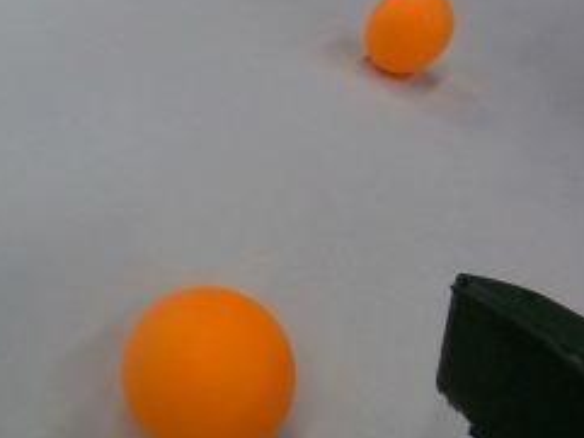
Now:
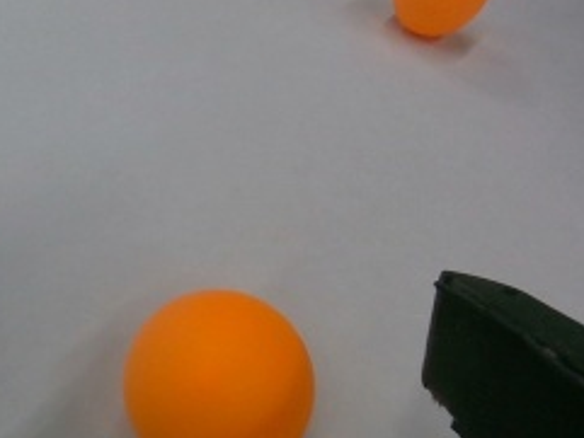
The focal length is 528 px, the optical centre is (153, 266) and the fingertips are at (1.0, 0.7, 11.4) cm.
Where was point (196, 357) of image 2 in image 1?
[187, 344]
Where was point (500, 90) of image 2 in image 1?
[466, 122]
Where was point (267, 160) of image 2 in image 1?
[253, 181]
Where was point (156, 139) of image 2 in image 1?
[147, 160]
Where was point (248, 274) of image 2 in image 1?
[236, 282]
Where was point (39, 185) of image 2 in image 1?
[37, 200]
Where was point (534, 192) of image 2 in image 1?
[502, 210]
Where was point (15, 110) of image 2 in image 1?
[14, 132]
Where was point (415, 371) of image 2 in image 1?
[421, 374]
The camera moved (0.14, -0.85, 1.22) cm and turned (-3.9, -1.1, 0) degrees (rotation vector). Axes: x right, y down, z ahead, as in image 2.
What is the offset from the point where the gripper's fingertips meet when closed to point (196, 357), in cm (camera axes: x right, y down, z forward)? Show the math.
In image 1: (187, 344)
Lens distortion: small
Without the rotation = (187, 344) rotated by (3.9, 1.1, 0) degrees = (197, 308)
Disparity in y = 308 − 357 = -49 px
Pixels from centre = 308 − 266 = 42 px
Depth = (focal length × move down − pixels from centre × move ahead) / disparity = (528 × (-0.85) − 42 × 1.22) / (-49) = (-448.8 − 51.24) / (-49) = -500.04 / (-49) = 10.2 cm
Right of the camera = (x − centre x) × depth / focal length = (196 − 153) × 10.2 / 528 = 0.8 cm
Down from the camera = (y − centre y) × depth / focal length = (357 − 266) × 10.2 / 528 = 1.8 cm
From the fingertips = (right, down, depth) − fingertips = (0.8, 1.8, 10.2) − (1.0, 0.7, 11.4) = (-0.2, 1.1, -1.2) cm
If I closed now, would that point be between the fingertips? yes
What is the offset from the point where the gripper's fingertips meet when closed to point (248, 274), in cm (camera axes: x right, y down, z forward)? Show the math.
In image 1: (236, 282)
Lens distortion: small
Without the rotation = (236, 282) rotated by (3.9, 1.1, 0) degrees = (246, 246)
Disparity in y = 246 − 274 = -28 px
Pixels from centre = 246 − 266 = -20 px
Depth = (focal length × move down − pixels from centre × move ahead) / disparity = (528 × (-0.85) − (-20) × 1.22) / (-28) = (-448.8 − (-24.4)) / (-28) = -424.4 / (-28) = 15.2 cm
Right of the camera = (x − centre x) × depth / focal length = (248 − 153) × 15.2 / 528 = 2.7 cm
Down from the camera = (y − centre y) × depth / focal length = (274 − 266) × 15.2 / 528 = 0.2 cm
From the fingertips = (right, down, depth) − fingertips = (2.7, 0.2, 15.2) − (1.0, 0.7, 11.4) = (1.7, -0.5, 3.8) cm
If I closed now, would that point be between the fingertips? no
